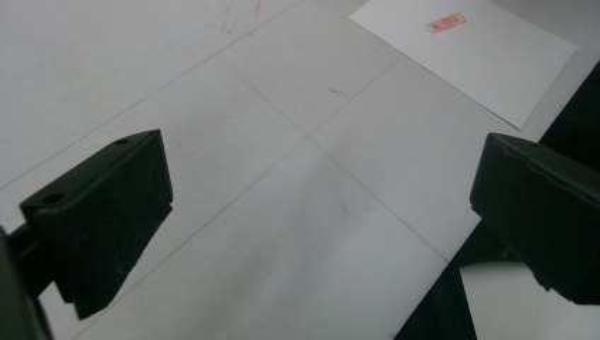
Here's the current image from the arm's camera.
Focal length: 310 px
(1) Report the depth value at the paper sheet located at (467, 57).
Solution: 231 mm.
(2) I'm wondering how far the spot at pixel (210, 128) is from the paper sheet located at (467, 57).
Solution: 196 mm.
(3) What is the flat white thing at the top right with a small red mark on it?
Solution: It looks like a sheet of paper with a red rectangular stamp mark.
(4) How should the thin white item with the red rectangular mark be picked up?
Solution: Gently lift it by an edge or corner, taking care not to crease or tear it.
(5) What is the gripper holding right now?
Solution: Nothing; its two dark jaws are open with nothing between them.
